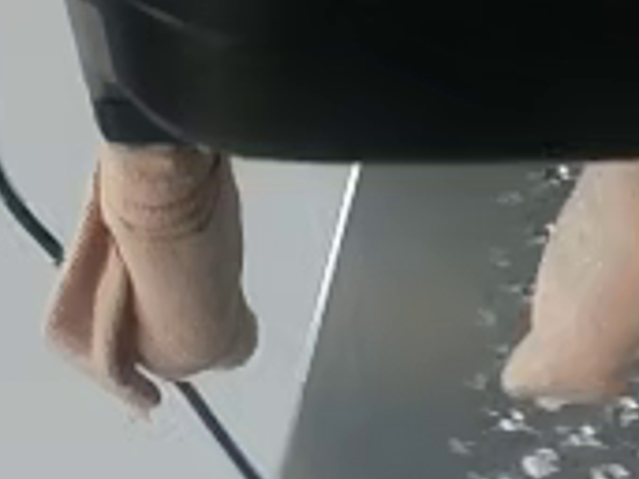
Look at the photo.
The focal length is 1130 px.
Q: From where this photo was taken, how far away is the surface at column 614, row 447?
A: Depth: 0.32 metres.
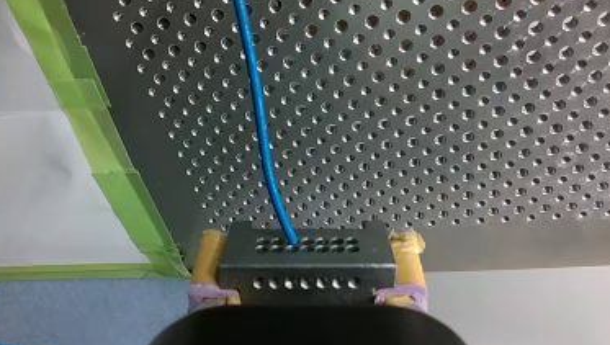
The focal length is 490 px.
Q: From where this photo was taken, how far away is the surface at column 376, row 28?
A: Depth: 0.32 metres.
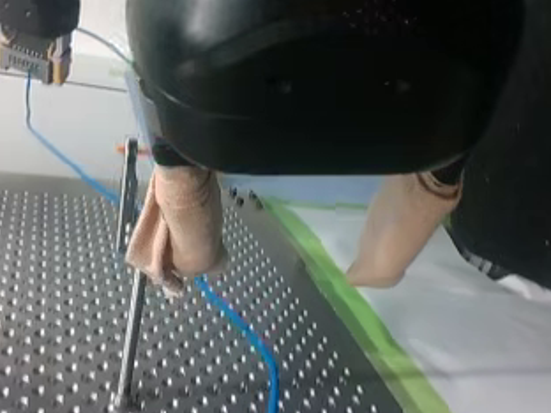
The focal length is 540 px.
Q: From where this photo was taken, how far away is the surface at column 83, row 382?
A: Depth: 0.34 metres.
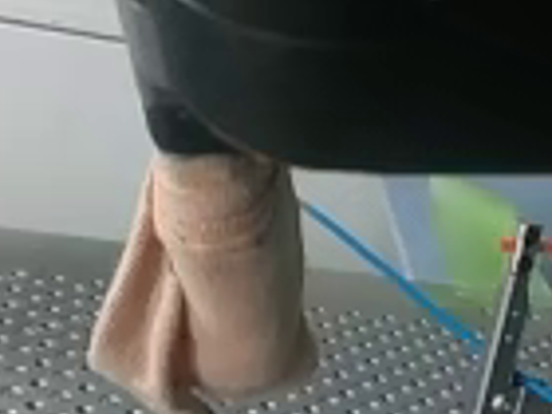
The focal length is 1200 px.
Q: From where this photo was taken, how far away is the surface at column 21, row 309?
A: Depth: 0.59 metres.
